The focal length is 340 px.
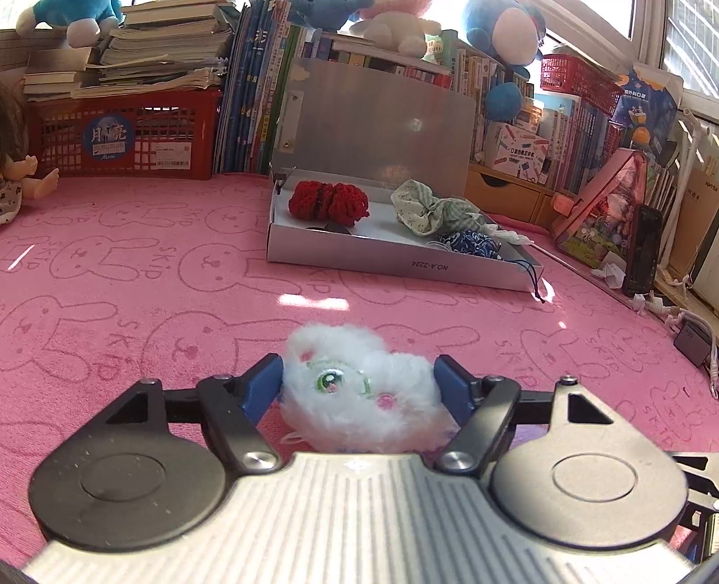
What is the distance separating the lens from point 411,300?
0.28 metres

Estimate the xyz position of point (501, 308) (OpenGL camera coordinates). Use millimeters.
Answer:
(138, -25, -306)

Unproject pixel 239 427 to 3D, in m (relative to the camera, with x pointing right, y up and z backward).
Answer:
(-0.028, -0.034, -0.071)

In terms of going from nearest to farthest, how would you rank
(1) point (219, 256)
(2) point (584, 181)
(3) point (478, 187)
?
(1) point (219, 256) → (3) point (478, 187) → (2) point (584, 181)

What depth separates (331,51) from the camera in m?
0.44

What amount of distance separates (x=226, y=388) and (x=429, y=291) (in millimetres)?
230

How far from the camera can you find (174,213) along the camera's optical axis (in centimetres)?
33.3

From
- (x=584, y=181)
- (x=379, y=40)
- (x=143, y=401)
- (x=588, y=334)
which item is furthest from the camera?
(x=584, y=181)

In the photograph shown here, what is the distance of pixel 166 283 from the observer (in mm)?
227

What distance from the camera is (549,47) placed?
1.801 ft

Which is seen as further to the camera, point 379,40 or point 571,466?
point 379,40

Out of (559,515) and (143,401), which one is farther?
(143,401)

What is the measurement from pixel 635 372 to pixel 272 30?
63.8 centimetres

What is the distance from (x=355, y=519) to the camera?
4.2 centimetres

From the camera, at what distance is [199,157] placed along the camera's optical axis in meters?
0.44

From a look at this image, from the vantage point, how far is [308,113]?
45.2 centimetres

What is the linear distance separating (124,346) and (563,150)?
774 millimetres

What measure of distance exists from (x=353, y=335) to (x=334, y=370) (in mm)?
24

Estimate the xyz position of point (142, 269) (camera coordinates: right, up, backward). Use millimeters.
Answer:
(-177, 11, -234)

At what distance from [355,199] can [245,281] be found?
0.17 metres

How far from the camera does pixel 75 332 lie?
158 mm

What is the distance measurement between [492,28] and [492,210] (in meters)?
0.37

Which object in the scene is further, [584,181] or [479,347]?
[584,181]
